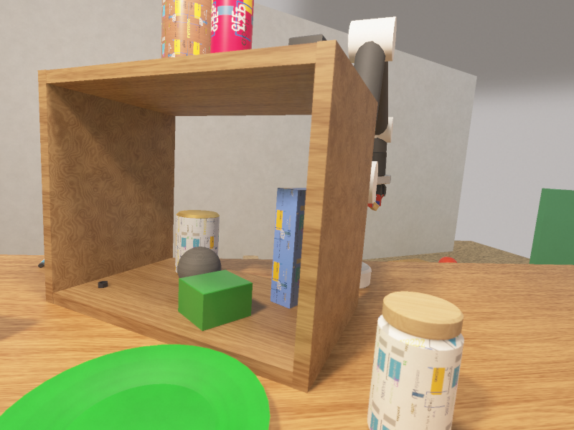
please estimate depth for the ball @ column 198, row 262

approximately 476 millimeters

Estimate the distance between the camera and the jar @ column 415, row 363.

approximately 227 millimeters

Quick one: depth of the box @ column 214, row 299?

approximately 383 millimeters

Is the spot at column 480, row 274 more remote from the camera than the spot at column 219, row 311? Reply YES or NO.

YES

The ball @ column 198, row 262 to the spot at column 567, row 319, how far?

approximately 597 millimeters

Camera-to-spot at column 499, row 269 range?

approximately 815 millimeters

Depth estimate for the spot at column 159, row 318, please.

approximately 403 millimeters

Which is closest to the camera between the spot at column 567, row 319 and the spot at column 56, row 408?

the spot at column 56, row 408

